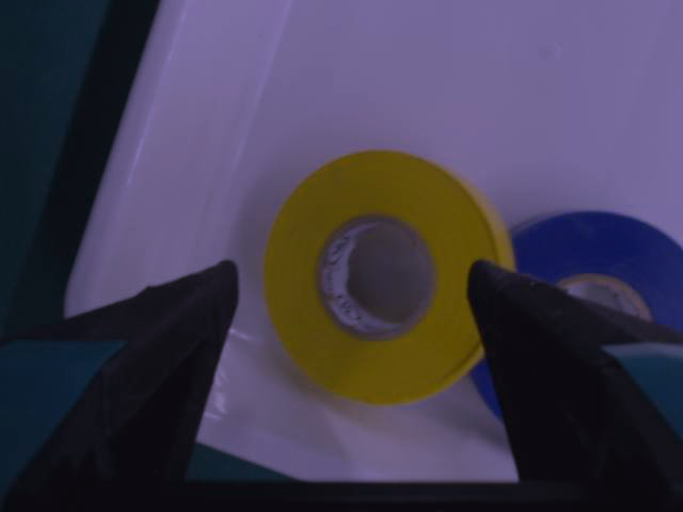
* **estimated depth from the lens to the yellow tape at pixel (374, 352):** 0.196 m
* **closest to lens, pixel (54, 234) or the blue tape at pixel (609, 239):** The blue tape at pixel (609, 239)
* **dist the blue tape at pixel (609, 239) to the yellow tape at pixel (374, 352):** 0.077 m
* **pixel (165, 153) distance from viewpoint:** 0.201 m
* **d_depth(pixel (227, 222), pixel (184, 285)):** 0.088 m
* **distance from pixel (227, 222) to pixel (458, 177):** 0.080 m
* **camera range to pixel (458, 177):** 0.193 m
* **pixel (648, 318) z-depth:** 0.201 m
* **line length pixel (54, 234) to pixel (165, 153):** 0.064 m
